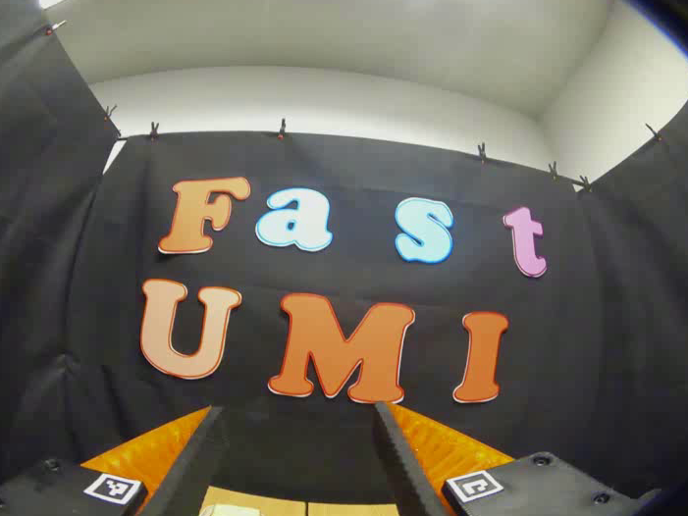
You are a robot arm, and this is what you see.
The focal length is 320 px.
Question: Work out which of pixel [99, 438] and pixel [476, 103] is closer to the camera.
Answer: Pixel [99, 438]

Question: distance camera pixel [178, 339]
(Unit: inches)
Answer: 28.7 inches

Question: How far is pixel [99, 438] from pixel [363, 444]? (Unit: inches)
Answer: 30.3 inches

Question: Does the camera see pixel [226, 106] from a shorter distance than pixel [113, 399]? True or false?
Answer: False

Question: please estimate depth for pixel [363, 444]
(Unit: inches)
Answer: 26.2 inches

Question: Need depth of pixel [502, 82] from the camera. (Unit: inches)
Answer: 82.2 inches

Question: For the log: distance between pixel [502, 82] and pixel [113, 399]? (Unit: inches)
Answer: 135.3 inches

